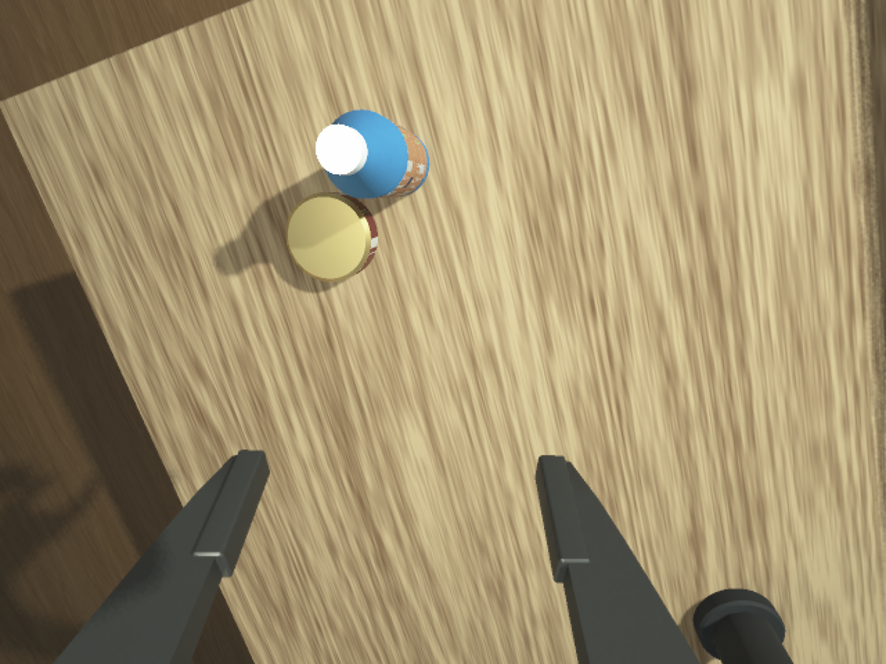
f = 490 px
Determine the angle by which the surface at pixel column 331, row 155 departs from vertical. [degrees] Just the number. 90
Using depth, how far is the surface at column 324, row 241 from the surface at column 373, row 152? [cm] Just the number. 15.6
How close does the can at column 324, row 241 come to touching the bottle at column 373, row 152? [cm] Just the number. 2.0
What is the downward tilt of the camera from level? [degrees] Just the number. 72
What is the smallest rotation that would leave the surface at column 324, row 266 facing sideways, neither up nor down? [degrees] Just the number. 90
